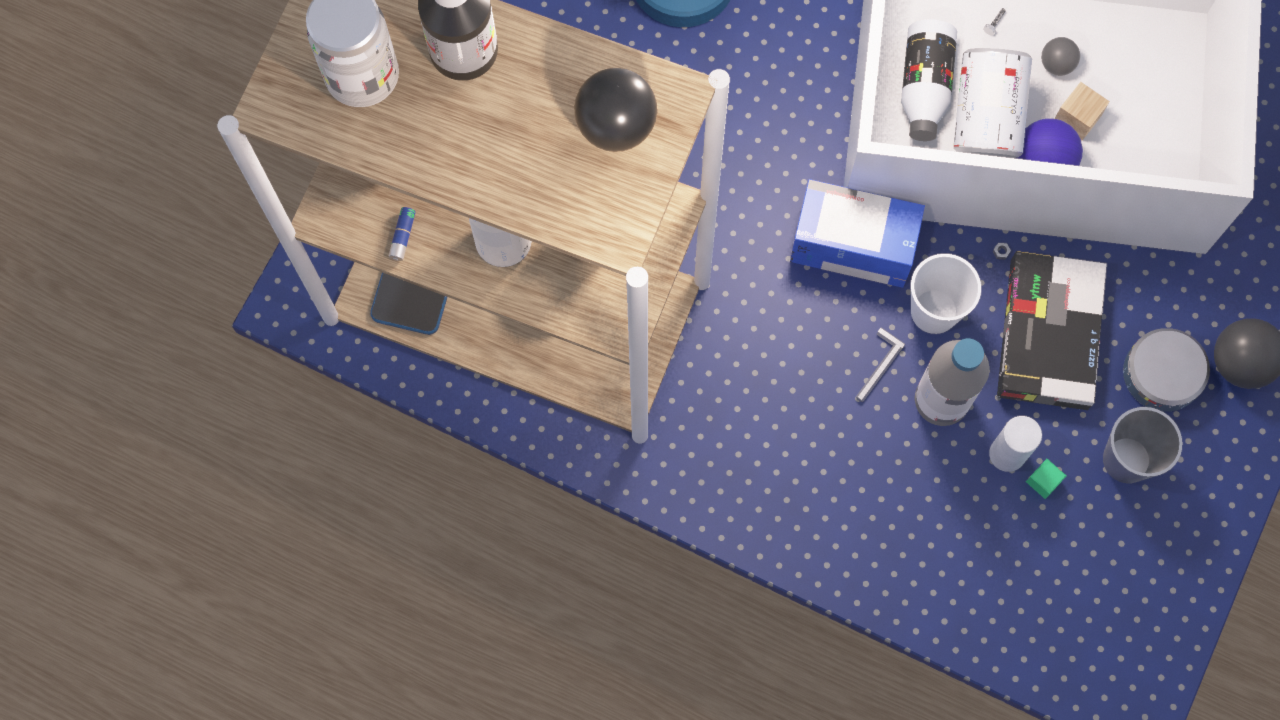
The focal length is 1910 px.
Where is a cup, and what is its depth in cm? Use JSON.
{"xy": [943, 292], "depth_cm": 206.8}
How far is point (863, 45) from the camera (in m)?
2.058
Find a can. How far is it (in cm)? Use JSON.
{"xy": [1166, 369], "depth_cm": 201.1}
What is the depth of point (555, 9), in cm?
216.8
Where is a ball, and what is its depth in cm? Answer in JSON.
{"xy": [615, 109], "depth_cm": 149.2}
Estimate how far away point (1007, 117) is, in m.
2.017
